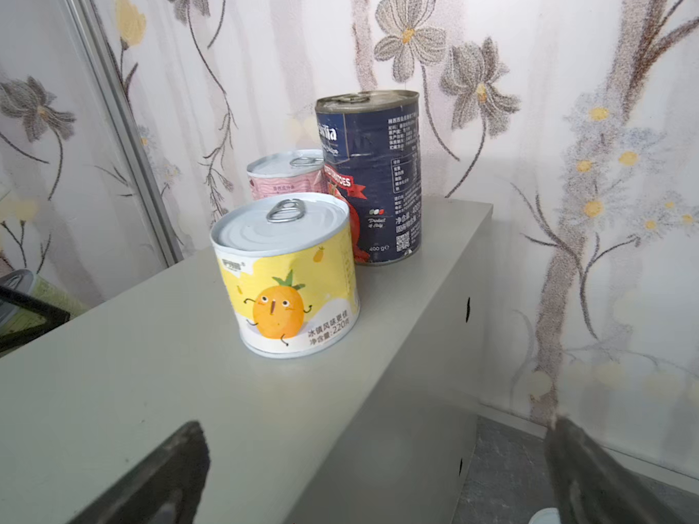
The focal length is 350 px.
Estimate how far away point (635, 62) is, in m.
0.341
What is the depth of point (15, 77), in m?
0.570
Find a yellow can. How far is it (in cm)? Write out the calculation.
Position in the image: (281, 243)
Edges: (228, 293), (352, 256)
Apparent size = √((352 − 228)² + (293 − 256)²) = 129 px
True size ≈ 6.7 cm
Depth = focal length × true size ÷ apparent size = 350 × 6.7 ÷ 129 = 18.2 cm
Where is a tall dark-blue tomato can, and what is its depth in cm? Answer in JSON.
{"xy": [367, 122], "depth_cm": 21.8}
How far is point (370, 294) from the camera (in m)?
0.233
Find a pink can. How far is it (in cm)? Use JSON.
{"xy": [287, 172], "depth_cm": 27.8}
